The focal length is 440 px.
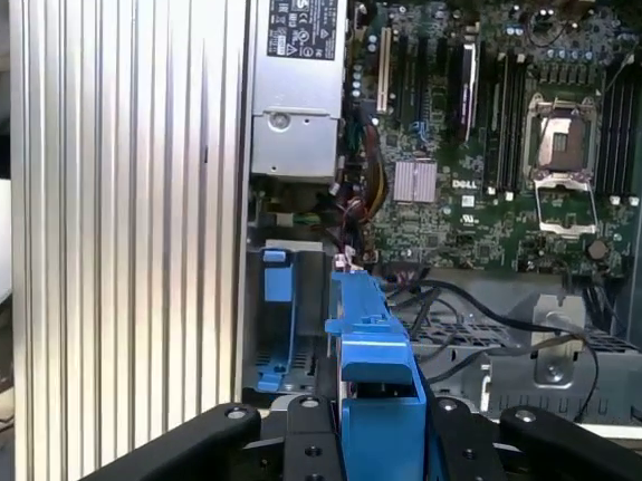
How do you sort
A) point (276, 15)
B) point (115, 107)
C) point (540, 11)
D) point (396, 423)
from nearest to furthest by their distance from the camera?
point (396, 423) → point (276, 15) → point (540, 11) → point (115, 107)

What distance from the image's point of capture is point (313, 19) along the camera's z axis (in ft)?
1.044

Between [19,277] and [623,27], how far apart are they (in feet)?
2.399

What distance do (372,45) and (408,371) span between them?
0.419m

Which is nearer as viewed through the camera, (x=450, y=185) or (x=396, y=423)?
(x=396, y=423)

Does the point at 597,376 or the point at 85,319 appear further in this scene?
the point at 85,319

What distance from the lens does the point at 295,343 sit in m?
0.396

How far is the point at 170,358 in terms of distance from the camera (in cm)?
51.7

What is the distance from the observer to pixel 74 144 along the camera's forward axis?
0.501 meters

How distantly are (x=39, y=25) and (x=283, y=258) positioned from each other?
41.0cm

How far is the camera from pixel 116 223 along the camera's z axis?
509mm

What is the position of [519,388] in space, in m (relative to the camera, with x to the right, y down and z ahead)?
(0.185, 0.138, 0.401)

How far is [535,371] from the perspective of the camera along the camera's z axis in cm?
40.1

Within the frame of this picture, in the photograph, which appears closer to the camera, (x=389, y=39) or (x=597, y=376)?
(x=597, y=376)

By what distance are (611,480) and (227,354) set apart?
0.474 metres

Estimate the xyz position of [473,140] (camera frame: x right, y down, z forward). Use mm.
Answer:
(165, -108, 465)

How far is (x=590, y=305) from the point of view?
1.612ft

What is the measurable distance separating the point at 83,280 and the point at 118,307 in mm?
52

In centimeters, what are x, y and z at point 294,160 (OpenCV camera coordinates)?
(-2.0, -6.0, 32.8)

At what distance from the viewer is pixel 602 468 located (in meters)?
0.082

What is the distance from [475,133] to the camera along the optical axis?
18.26 inches

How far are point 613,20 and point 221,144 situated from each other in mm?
444

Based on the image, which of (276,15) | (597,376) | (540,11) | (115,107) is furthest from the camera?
(115,107)
